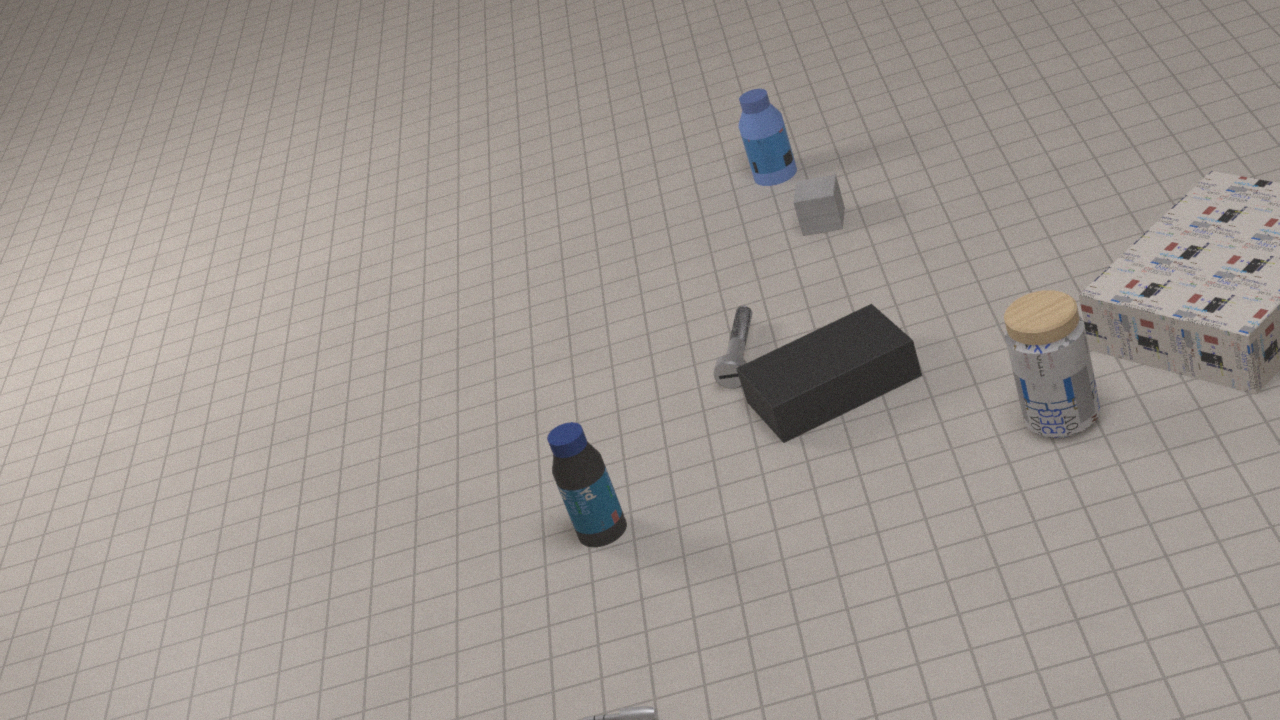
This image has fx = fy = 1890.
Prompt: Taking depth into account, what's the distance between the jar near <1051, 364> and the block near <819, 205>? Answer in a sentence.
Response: The vector from the jar near <1051, 364> to the block near <819, 205> has a length of 0.45 m.

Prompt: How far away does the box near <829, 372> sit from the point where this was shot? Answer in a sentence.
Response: The camera sees the box near <829, 372> at a depth of 1.60 m.

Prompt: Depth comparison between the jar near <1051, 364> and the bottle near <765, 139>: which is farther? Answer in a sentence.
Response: For the jar near <1051, 364> versus the bottle near <765, 139>, the deeper object is the bottle.

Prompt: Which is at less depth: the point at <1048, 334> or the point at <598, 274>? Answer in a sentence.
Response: Checking the point at <1048, 334> against the point at <598, 274>, the one with less depth is the point at <1048, 334>.

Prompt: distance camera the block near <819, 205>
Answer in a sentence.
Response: The distance from the camera to the block near <819, 205> is 1.86 m.

